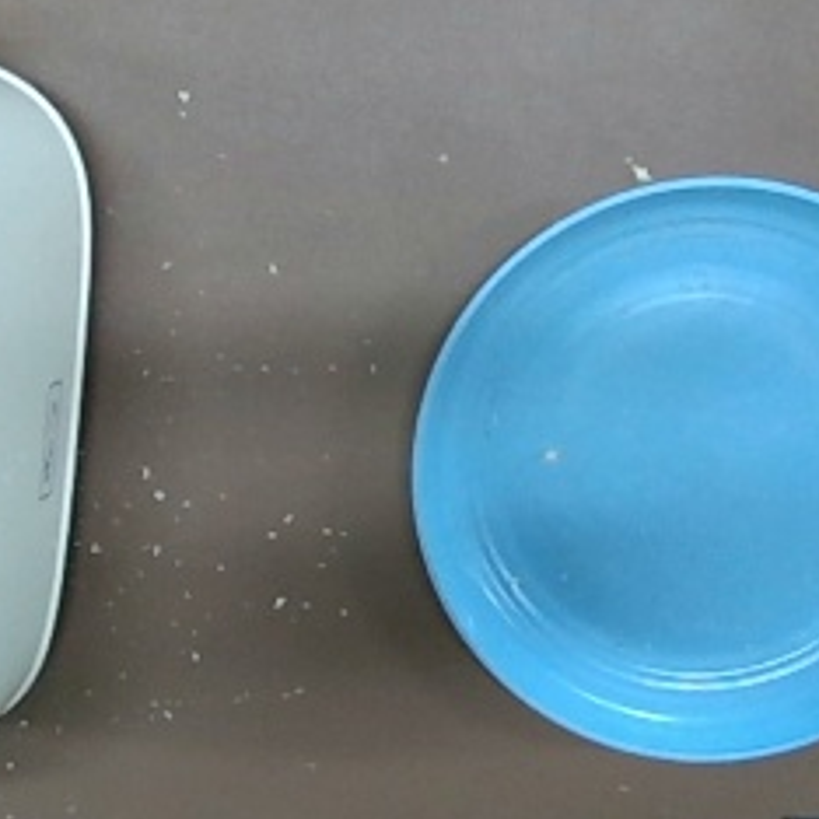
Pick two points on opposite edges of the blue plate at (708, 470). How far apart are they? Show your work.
Real size ≈ 19.8 cm
Opposite edges: (712, 180), (712, 761)
Size in pixels = 761 - 180 = 581 px
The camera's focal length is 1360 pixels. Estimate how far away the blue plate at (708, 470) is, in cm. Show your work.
Distance = focal length * real size / size in pixels = 1360 * 19.8 / 581 = 46.3 cm
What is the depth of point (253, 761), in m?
0.49
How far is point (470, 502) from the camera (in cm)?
46.3
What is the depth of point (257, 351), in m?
0.47
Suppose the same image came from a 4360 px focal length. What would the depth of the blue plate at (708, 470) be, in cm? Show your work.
Distance = focal length * real size / size in pixels = 4360 * 19.8 / 581 = 148.6 cm
